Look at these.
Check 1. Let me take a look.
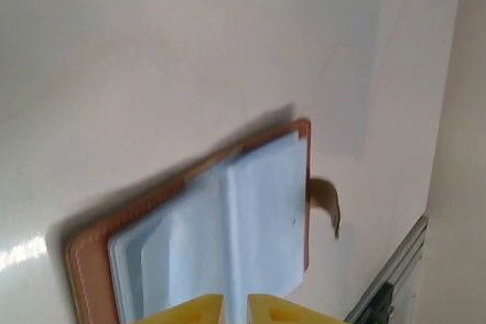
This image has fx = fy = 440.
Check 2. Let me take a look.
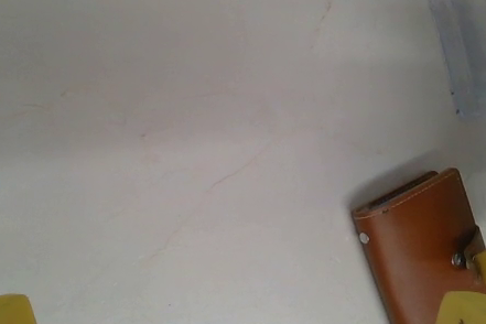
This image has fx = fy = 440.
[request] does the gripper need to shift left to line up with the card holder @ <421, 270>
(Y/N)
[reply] N.
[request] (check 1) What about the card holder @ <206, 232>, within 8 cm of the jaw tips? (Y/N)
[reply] N.
